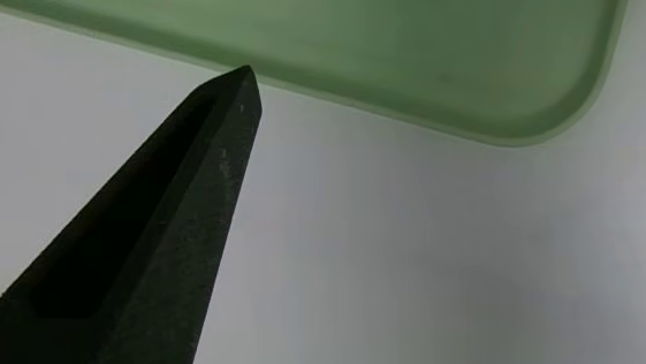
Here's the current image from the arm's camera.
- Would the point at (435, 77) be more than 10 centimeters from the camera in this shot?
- Yes.
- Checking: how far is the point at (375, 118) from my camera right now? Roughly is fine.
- Approximately 28 centimeters.
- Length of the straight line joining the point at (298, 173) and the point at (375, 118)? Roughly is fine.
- Approximately 4 centimeters.
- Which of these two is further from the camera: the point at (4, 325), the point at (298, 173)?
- The point at (298, 173).
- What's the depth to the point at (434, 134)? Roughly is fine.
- Approximately 27 centimeters.
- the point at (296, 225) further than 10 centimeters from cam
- Yes.
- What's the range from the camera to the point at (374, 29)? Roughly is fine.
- Approximately 27 centimeters.
